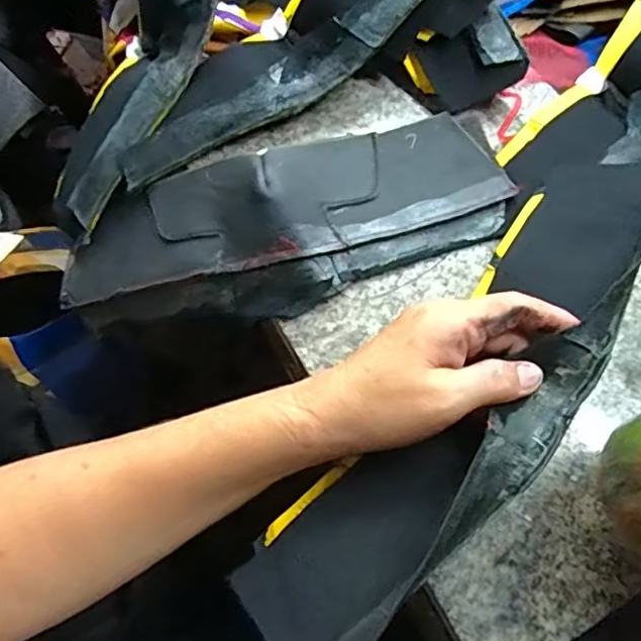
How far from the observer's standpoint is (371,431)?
0.28m

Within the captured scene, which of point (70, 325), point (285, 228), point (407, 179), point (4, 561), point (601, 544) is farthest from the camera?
point (70, 325)

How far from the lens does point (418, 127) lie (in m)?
0.41

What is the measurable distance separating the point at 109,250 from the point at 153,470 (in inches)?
7.30

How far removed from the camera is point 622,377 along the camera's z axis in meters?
0.35

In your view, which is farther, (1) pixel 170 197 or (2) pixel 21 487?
(1) pixel 170 197

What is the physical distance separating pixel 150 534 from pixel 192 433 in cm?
5.6

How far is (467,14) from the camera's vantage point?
407mm

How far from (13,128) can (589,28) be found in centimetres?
55.0

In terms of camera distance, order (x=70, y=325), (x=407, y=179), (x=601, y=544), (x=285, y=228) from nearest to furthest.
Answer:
(x=601, y=544) < (x=285, y=228) < (x=407, y=179) < (x=70, y=325)

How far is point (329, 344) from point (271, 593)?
5.50 inches

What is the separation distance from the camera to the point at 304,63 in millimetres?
419

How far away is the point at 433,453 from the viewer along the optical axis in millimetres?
288

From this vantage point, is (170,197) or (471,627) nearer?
(471,627)

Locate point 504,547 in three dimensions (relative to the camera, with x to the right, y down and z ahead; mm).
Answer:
(95, 117, 307)

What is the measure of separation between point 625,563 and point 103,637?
359 mm

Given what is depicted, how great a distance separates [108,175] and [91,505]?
22.9 cm

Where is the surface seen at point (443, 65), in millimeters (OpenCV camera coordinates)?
(89, -186, 423)

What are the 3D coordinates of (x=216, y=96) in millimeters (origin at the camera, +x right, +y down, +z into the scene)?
(-72, -156, 405)

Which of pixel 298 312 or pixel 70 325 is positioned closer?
pixel 298 312

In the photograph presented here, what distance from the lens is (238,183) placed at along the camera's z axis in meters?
0.37

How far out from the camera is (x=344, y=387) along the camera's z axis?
28.3 centimetres

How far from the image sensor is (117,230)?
406 millimetres
